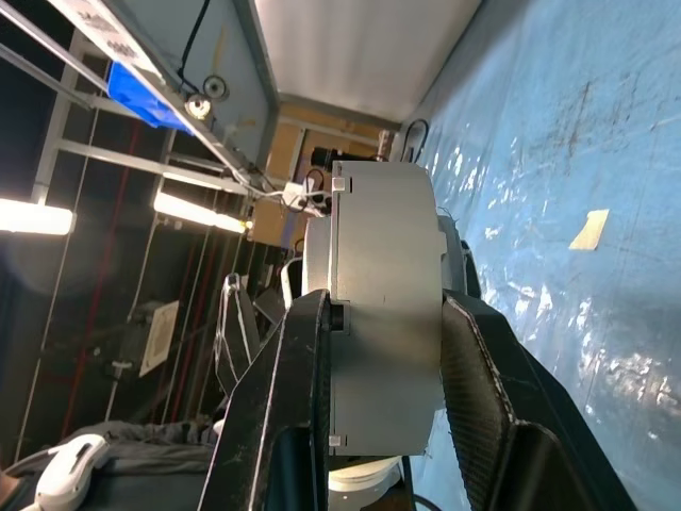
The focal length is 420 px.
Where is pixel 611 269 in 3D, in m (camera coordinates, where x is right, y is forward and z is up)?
(0.157, 0.236, -0.008)

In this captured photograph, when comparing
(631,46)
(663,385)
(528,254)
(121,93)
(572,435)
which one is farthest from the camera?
(121,93)

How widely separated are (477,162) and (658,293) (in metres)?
0.357

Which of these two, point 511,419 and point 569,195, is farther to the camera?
point 569,195

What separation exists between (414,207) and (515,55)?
49.1 cm

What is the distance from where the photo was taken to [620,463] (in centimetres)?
19.5

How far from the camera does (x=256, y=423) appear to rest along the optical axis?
0.205 feet

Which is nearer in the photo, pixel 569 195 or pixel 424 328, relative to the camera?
pixel 424 328

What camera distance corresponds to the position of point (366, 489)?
0.236 metres

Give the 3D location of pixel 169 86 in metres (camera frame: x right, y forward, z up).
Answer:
(-0.208, 0.530, 0.214)

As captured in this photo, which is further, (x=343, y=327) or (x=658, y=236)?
(x=658, y=236)

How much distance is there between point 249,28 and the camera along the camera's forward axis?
2.721ft

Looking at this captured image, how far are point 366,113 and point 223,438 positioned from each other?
4.186 feet

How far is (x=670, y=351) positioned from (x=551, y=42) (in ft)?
1.096

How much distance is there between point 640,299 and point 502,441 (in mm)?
196

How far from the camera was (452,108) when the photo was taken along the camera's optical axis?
74.6 centimetres

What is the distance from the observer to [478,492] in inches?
2.76

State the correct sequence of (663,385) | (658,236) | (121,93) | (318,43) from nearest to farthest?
(663,385)
(658,236)
(121,93)
(318,43)

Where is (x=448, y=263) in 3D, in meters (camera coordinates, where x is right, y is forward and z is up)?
(0.029, 0.106, -0.002)

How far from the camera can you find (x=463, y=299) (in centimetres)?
8.9

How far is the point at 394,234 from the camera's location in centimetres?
9.9

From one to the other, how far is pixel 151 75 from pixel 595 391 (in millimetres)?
538

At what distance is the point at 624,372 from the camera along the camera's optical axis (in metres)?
0.208
